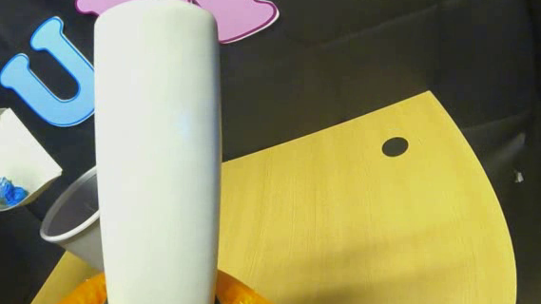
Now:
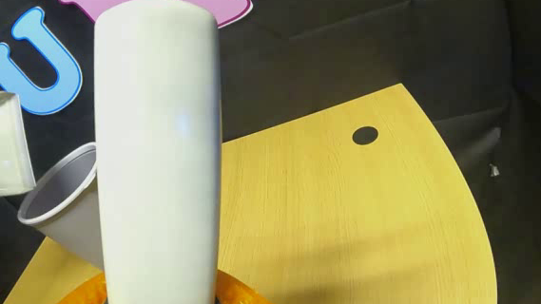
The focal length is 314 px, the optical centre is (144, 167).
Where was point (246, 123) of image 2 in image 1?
[273, 134]
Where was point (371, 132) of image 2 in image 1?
[401, 143]
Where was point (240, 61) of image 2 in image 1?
[268, 70]
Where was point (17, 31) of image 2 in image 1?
[36, 42]
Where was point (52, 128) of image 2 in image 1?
[74, 140]
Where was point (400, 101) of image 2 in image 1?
[429, 109]
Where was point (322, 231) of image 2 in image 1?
[353, 247]
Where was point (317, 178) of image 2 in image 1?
[346, 191]
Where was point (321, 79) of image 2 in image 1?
[349, 88]
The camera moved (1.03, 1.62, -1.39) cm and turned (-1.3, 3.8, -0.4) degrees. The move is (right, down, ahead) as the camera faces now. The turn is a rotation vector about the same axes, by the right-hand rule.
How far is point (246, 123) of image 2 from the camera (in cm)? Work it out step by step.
Match in image 1: (273, 134)
Lens distortion: too large to triangulate
Depth: about 65.0 cm
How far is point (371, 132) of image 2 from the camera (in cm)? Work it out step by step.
Match in image 1: (401, 143)
Lens distortion: too large to triangulate
Depth: about 45.2 cm
